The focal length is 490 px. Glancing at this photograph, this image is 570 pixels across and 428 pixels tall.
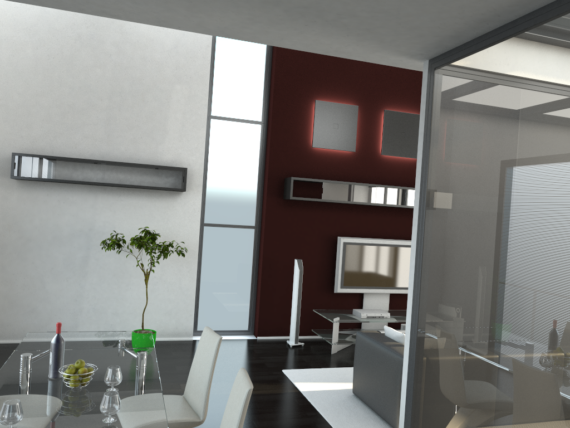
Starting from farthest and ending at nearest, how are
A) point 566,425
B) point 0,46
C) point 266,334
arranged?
point 266,334
point 0,46
point 566,425

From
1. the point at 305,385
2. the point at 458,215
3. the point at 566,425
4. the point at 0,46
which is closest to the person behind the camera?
the point at 566,425

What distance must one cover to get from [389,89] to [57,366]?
607cm

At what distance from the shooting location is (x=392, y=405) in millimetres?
4215

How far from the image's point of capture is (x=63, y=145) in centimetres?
612

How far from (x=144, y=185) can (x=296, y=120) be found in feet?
7.61

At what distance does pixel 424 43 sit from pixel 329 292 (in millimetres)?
5171

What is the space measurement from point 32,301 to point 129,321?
119 cm

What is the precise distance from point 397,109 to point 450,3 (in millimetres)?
5655

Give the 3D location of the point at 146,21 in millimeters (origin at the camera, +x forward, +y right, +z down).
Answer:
(2423, -682, -944)

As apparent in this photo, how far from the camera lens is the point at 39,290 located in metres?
6.08

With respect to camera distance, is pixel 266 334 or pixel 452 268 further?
pixel 266 334

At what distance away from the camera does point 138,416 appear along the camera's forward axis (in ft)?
8.18

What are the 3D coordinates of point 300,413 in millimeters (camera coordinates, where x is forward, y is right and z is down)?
(4459, 143, 1803)

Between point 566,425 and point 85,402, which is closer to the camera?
point 566,425

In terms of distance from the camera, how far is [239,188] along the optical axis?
7.02 metres

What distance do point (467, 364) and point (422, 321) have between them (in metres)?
0.40

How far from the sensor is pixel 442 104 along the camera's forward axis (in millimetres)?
2585

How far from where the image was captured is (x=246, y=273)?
7083 millimetres

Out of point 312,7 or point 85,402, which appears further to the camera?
point 85,402

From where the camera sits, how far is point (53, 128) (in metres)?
6.08

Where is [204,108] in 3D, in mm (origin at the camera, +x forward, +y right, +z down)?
(6625, -1080, -1408)

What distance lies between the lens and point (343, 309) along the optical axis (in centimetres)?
732
